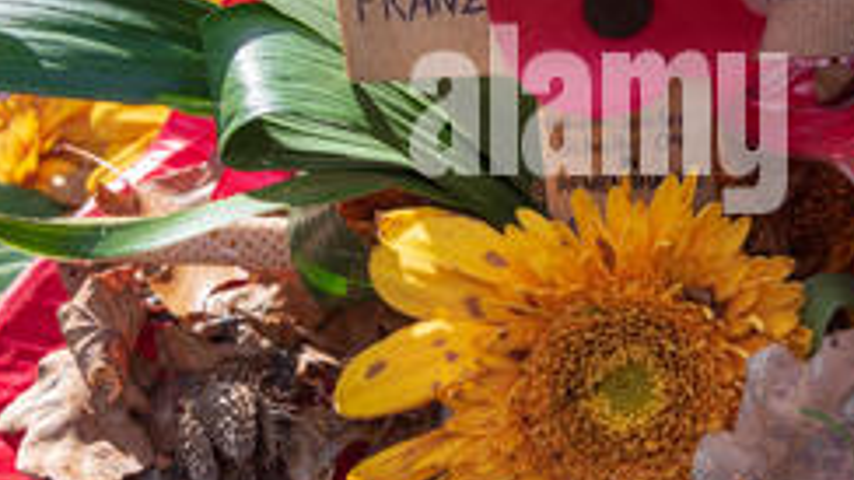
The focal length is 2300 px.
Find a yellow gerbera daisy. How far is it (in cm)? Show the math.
Pixel: (565, 355)
Endpoints: (341, 411), (796, 285)
Apparent size = sqrt((796 - 341)**2 + (411 - 285)**2) = 472 px
Actual size ~ 7.4 cm
Distance from the camera = focal length * actual size / apparent size = 2300 * 7.4 / 472 = 36.1 cm
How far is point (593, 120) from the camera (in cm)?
35.6
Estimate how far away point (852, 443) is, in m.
0.338
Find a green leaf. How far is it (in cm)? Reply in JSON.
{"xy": [166, 225], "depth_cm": 35.8}
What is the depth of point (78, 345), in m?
0.383
